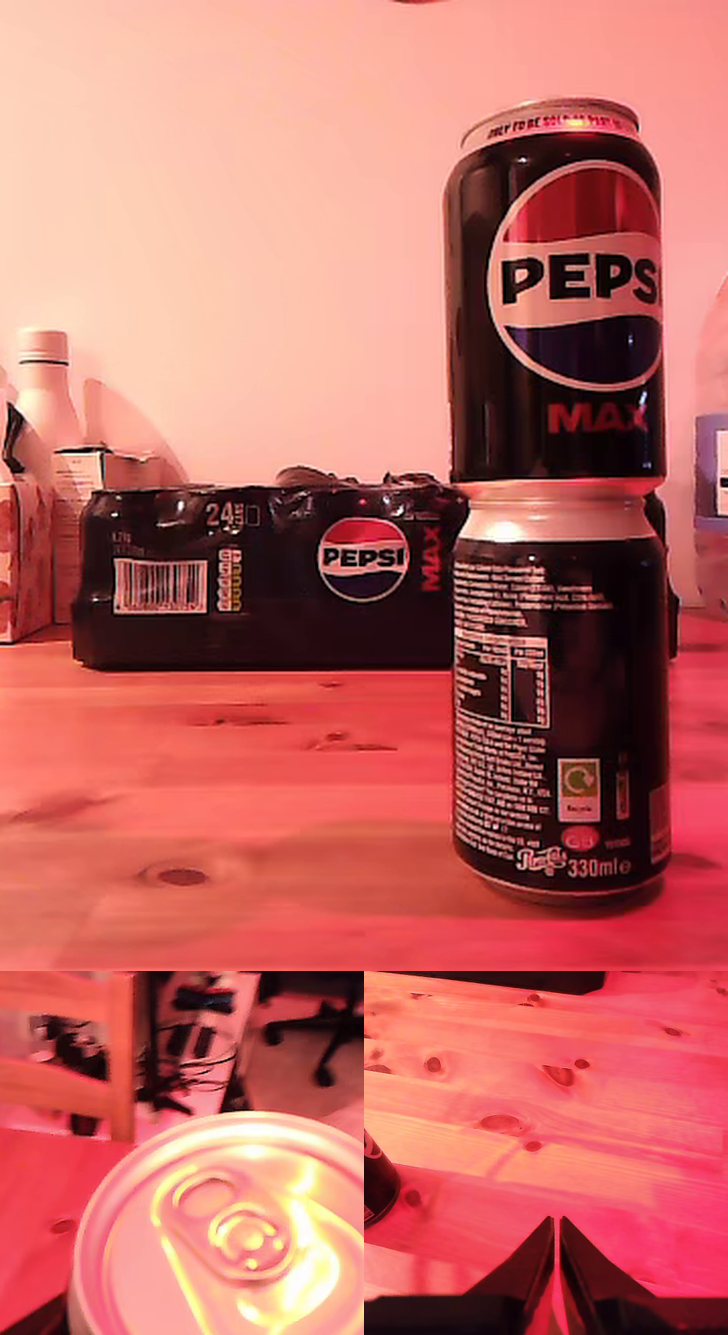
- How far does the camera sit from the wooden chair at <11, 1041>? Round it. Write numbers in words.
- one hundred thirty-eight centimetres
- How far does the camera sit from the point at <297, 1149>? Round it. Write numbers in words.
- ten centimetres
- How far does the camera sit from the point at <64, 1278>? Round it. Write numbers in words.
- fifty-nine centimetres
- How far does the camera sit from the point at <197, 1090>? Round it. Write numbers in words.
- one hundred fifty-two centimetres
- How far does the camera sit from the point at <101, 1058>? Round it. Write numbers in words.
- one hundred forty-nine centimetres
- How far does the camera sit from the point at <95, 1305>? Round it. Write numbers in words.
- nine centimetres
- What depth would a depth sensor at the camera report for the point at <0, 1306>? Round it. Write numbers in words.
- fifty-seven centimetres
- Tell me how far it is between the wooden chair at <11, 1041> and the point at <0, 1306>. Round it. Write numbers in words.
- ninety-three centimetres
